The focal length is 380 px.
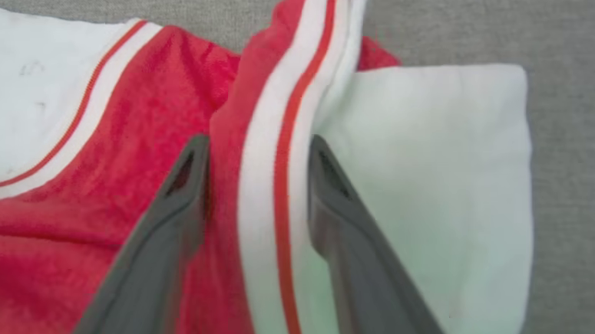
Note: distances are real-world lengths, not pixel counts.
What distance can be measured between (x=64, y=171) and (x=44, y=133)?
2.1 cm

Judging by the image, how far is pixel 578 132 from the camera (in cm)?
14.2

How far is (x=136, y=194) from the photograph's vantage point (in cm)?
13.7

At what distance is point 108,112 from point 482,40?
150 mm

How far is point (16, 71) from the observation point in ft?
0.495

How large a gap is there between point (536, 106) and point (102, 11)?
18.6 cm

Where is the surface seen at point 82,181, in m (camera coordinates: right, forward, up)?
(-0.084, 0.138, -0.006)

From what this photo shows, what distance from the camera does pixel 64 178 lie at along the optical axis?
13.9 cm

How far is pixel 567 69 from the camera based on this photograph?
0.146 m

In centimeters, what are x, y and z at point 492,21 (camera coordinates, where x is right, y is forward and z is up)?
(7.6, 15.1, 5.7)

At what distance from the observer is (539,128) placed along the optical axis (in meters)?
0.142

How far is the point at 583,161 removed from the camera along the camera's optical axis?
0.140 m

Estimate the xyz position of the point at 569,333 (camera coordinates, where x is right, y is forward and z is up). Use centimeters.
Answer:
(8.5, 13.1, -5.2)

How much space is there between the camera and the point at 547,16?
0.494ft

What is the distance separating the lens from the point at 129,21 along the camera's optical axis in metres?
0.155

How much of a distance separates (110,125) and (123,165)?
0.018 meters

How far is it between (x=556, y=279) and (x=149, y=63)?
16.4 cm
